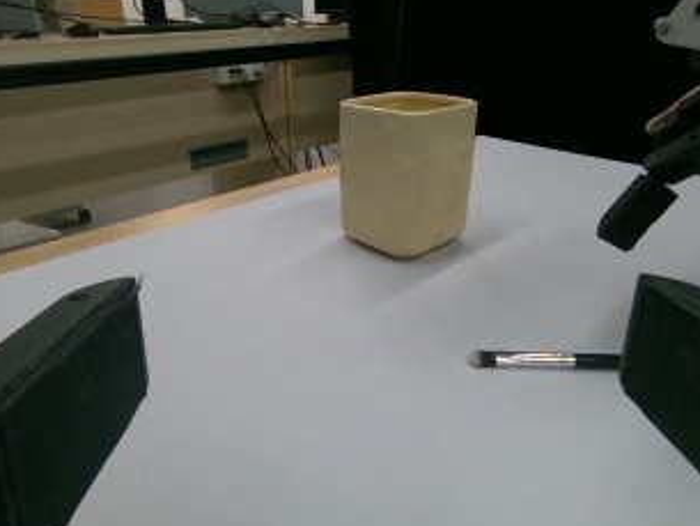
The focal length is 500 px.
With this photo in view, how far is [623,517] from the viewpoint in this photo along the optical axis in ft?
0.614

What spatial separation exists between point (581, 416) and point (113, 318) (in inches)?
8.70

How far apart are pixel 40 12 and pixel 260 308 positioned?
181.0cm

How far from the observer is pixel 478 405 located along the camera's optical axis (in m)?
0.241

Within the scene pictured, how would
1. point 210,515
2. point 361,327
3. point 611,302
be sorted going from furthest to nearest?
point 611,302
point 361,327
point 210,515

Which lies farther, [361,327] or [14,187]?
[14,187]

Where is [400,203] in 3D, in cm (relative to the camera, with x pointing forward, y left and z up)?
(35.0, -3.5, 4.2)

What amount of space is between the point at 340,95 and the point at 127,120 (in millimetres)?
808

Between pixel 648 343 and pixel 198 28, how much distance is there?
5.780ft

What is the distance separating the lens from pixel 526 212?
46.4 centimetres

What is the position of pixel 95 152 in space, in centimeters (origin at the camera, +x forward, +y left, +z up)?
(135.9, 71.3, 30.8)

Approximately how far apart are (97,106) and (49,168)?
0.211m

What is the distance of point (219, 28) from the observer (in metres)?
1.592

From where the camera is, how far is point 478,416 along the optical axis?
234 millimetres

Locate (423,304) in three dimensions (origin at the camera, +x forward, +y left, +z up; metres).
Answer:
(0.324, -0.047, -0.027)

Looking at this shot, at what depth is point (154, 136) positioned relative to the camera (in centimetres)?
145.6

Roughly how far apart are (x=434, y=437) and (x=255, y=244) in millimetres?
238

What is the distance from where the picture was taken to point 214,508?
18.9cm

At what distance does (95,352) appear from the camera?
73 millimetres

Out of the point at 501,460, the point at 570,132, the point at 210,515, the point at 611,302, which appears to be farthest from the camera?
the point at 570,132

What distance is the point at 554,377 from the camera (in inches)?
10.15

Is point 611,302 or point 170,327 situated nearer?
point 170,327

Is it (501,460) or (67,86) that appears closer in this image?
(501,460)
